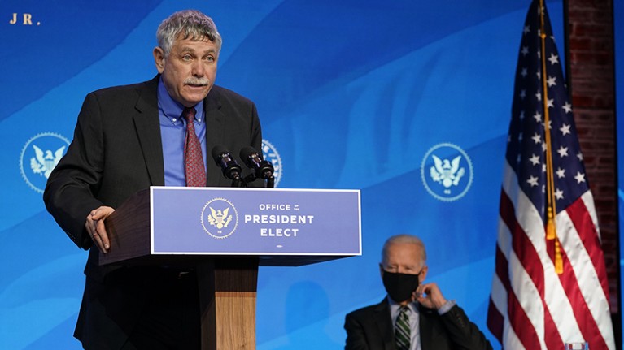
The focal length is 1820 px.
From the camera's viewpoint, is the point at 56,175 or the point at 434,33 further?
the point at 434,33

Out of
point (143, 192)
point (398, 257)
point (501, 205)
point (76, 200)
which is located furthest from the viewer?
point (501, 205)

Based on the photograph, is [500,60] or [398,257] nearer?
[398,257]

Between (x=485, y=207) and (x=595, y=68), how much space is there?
138 centimetres

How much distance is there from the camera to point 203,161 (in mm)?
5039

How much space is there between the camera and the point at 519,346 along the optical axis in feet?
33.6

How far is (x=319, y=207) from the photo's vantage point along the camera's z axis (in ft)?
13.6

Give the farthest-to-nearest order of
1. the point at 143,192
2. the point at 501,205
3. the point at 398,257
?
the point at 501,205 → the point at 398,257 → the point at 143,192

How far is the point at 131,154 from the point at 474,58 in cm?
642

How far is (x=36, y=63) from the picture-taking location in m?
9.84

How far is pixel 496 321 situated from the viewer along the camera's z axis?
1052 centimetres

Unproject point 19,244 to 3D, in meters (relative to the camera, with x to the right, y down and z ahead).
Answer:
(-1.53, 0.36, 9.55)

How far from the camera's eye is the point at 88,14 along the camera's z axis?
10.0 m

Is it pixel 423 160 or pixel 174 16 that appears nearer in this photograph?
pixel 174 16

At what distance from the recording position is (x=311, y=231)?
412 cm

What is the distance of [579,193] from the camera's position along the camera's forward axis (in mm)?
10734

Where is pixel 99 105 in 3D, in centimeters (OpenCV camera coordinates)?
(-61, -20, 520)

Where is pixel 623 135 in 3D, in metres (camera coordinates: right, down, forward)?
(2.00, -0.26, 11.67)

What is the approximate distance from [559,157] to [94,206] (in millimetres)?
6472

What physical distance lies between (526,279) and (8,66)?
3140 millimetres

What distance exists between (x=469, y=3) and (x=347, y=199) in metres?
7.24

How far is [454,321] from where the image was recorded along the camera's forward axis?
871 centimetres

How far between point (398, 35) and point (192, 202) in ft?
23.3
